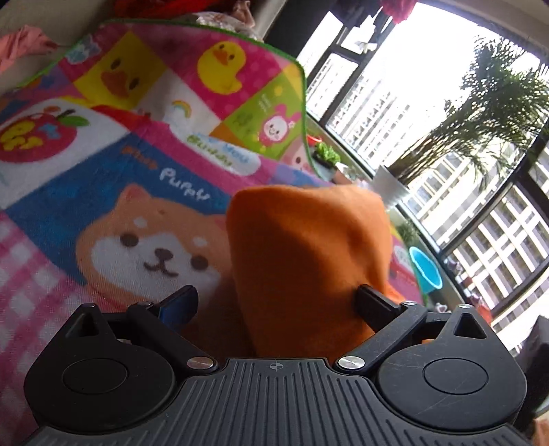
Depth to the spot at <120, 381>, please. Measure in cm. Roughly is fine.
~5 cm

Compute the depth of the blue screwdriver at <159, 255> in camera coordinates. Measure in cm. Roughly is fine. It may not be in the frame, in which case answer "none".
none

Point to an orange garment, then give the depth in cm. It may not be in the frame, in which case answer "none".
<305, 257>, 14 cm

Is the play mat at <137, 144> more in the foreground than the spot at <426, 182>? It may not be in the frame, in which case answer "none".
Yes

